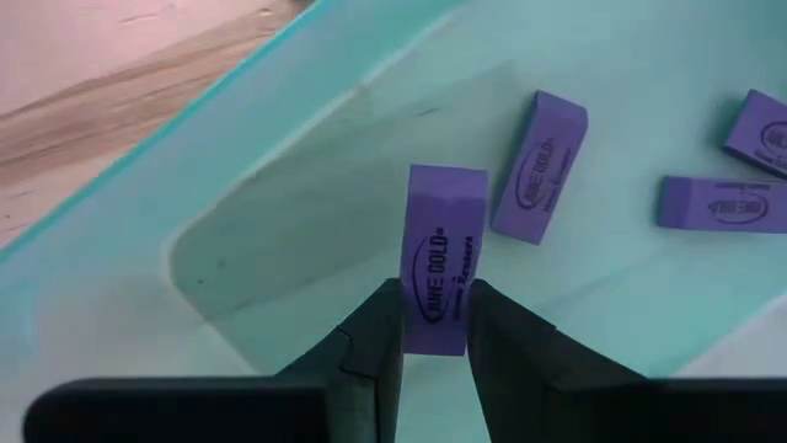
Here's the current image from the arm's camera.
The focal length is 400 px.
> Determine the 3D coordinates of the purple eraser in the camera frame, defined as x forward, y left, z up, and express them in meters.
(0.093, -0.011, -0.002)
